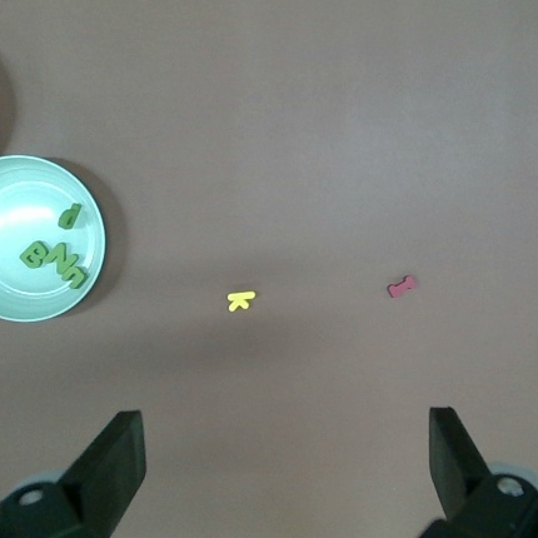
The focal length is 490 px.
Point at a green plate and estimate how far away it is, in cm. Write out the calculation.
Location: (6, 205)
Edge pixels: (21, 157), (21, 320)
Span in the image = 320 − 157 = 163 px
True span ≈ 19.6 cm
Depth = focal length × true span ÷ span in the image = 490 × 19.6 ÷ 163 = 58.9 cm
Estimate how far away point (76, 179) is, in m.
0.56
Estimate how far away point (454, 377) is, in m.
0.62
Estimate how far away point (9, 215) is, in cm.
58.7
